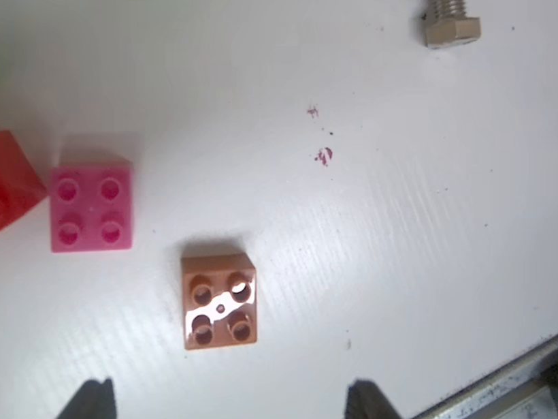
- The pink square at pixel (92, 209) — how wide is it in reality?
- The real-world width of the pink square at pixel (92, 209) is close to 3.1 cm.
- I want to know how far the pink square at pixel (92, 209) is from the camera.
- From the viewpoint of this photo, the pink square at pixel (92, 209) is 18.1 cm away.
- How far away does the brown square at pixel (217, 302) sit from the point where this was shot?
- The z-distance from the camera to the brown square at pixel (217, 302) is 19.2 cm.
